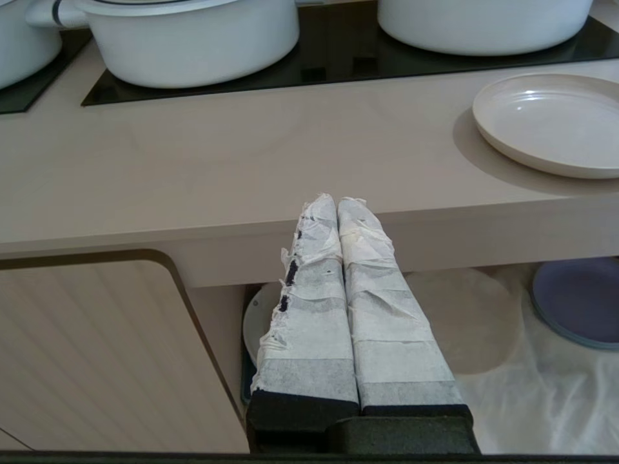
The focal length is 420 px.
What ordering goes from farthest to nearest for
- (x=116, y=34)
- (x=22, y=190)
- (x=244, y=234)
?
(x=116, y=34)
(x=22, y=190)
(x=244, y=234)

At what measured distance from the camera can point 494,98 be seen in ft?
1.683

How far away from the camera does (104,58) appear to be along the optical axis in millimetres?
625

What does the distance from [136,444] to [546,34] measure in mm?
960

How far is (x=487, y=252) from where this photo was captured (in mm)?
447

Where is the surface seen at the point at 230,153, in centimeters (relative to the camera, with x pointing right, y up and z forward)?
(-9.2, 9.1, 48.6)

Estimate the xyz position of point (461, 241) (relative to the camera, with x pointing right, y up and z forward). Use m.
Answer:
(0.155, -0.010, 0.431)

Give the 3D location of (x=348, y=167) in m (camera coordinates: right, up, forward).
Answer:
(0.041, 0.068, 0.449)

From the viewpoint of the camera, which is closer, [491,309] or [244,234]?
[244,234]

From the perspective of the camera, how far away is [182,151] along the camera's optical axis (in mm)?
498

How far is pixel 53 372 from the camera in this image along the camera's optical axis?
586 millimetres

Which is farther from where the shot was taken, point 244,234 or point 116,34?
point 116,34

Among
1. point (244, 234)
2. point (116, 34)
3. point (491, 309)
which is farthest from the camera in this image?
point (491, 309)

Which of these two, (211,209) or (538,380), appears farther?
(538,380)

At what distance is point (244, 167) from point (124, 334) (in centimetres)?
26.0

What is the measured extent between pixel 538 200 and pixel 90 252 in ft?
1.463

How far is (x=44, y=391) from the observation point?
2.051ft

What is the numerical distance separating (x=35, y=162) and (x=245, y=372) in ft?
1.566

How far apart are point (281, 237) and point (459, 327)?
514 millimetres

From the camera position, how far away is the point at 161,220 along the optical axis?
0.414m

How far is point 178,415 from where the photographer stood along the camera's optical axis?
2.279 feet

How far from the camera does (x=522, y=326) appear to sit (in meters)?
0.765

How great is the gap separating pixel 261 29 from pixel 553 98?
390 millimetres
